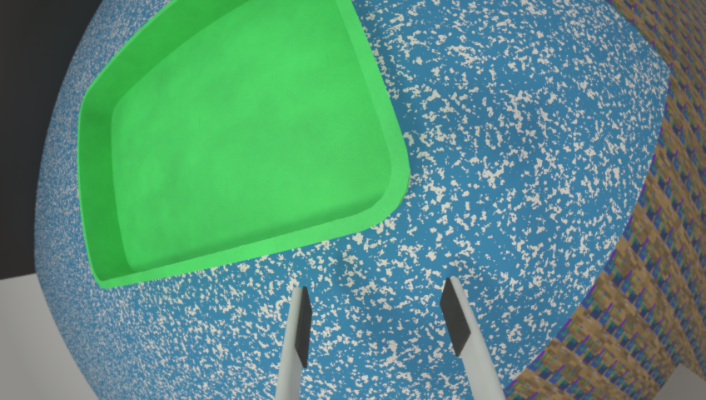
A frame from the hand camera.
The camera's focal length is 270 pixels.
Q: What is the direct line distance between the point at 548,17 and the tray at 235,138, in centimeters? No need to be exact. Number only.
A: 24
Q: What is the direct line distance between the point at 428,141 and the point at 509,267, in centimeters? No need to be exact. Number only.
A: 9
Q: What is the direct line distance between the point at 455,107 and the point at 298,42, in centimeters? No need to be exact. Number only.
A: 11
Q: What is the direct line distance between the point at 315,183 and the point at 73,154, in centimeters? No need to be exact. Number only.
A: 42
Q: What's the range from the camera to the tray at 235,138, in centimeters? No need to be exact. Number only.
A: 17
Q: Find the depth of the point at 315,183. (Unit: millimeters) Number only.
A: 157
